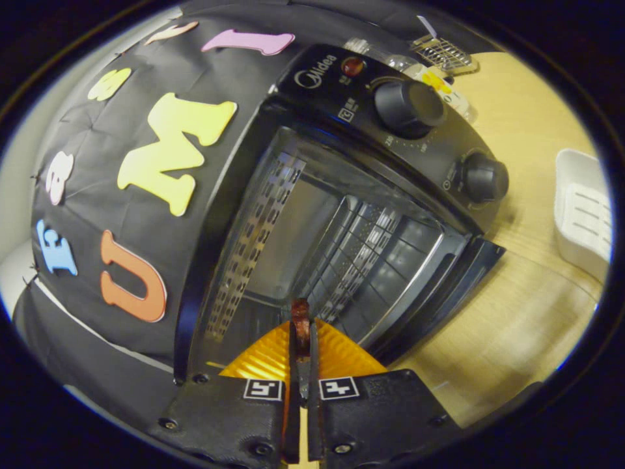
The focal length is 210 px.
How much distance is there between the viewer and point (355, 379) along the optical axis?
6.1 centimetres

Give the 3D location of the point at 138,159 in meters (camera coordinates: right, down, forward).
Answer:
(-0.486, -0.249, 0.395)

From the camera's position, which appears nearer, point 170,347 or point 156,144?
point 156,144

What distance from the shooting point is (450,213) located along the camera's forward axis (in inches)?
4.69

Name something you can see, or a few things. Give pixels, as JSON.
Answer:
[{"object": "white ribbed plastic tray", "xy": [584, 212]}]

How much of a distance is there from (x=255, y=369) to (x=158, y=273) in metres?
0.598

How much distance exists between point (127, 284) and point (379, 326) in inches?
28.96

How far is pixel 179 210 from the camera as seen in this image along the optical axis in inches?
17.99

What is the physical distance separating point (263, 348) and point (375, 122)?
5.56 inches

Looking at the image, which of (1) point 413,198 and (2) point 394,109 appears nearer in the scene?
(2) point 394,109

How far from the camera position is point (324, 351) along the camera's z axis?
93 millimetres

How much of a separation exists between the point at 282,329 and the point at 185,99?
2.115 ft

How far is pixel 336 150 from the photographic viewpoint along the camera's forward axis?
0.097 m

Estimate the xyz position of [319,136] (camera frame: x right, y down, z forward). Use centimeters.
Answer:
(0.4, -5.3, 9.0)

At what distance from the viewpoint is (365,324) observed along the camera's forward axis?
19.5 centimetres

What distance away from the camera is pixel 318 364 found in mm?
80

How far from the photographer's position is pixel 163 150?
406 millimetres

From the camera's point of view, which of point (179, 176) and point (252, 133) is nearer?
point (252, 133)
